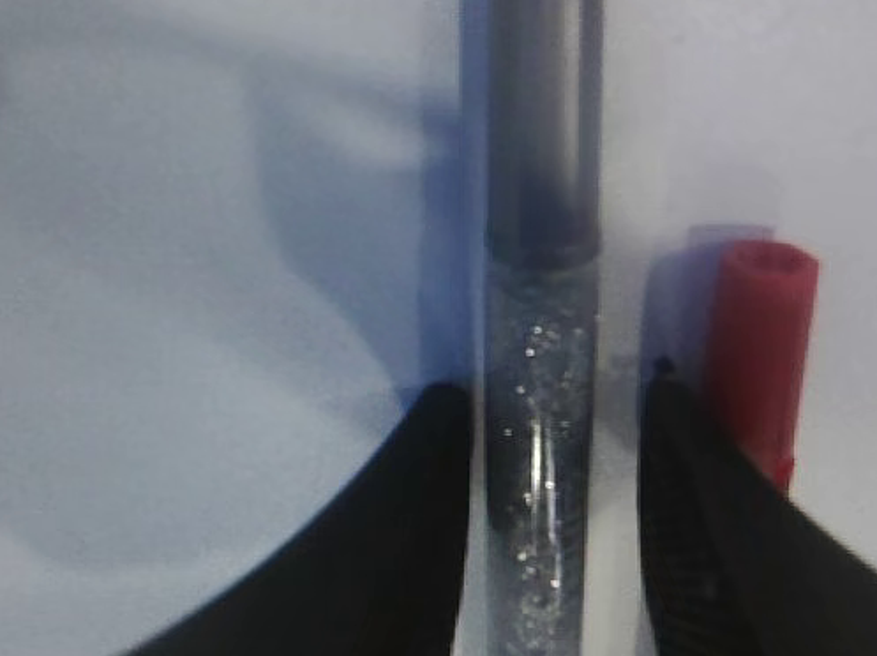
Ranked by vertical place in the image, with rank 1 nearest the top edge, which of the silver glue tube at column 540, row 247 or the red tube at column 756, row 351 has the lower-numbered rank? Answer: the silver glue tube
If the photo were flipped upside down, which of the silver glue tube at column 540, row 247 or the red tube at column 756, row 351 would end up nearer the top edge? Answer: the red tube
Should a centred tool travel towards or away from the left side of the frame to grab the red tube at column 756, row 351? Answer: away from
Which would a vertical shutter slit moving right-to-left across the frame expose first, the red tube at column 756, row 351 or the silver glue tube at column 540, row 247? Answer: the red tube
